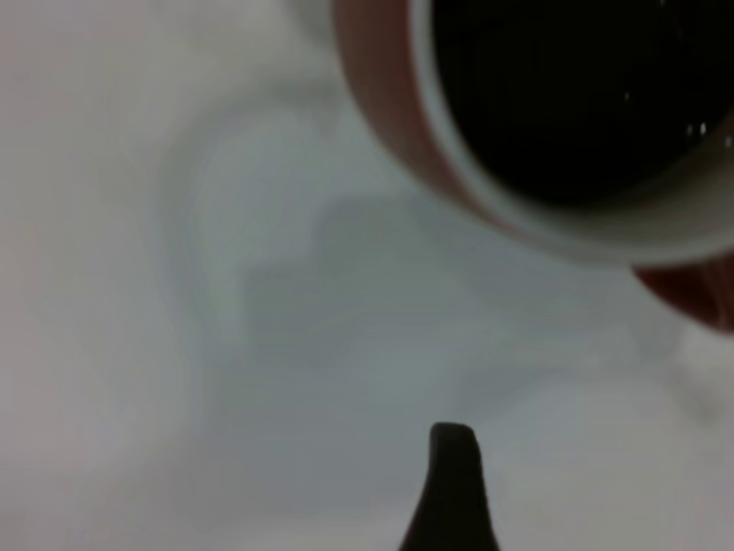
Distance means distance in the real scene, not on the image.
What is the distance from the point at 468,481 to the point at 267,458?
6.21 inches

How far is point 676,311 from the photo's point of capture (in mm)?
240

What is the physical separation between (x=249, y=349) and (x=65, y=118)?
0.295 feet

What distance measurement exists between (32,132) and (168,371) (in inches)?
3.34

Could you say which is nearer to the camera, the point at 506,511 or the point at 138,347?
the point at 138,347

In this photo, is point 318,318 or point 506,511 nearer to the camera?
point 318,318

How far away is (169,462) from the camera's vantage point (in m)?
0.246

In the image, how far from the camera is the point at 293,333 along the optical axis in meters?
0.233

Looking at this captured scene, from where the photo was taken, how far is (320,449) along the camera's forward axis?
9.83 inches

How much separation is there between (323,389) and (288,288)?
3.9 centimetres

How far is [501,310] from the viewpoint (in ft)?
0.776

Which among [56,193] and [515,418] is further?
[515,418]

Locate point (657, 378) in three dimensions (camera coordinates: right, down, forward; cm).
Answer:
(10.6, 3.5, 25.1)

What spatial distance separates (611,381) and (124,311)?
0.169 m

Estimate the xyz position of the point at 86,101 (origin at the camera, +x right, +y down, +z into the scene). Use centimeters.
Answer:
(-7.9, -5.2, 20.3)

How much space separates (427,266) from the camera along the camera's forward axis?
0.229m

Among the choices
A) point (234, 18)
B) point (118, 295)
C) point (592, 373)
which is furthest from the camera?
point (592, 373)

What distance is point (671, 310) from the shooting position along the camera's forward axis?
0.241 m

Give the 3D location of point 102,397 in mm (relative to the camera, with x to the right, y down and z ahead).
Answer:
(-86, 39, 235)

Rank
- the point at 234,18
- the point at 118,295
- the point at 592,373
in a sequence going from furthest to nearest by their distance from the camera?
the point at 592,373
the point at 118,295
the point at 234,18

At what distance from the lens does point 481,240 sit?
0.745 feet

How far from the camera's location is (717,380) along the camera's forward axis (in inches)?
9.99

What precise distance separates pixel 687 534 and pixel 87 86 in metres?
0.271
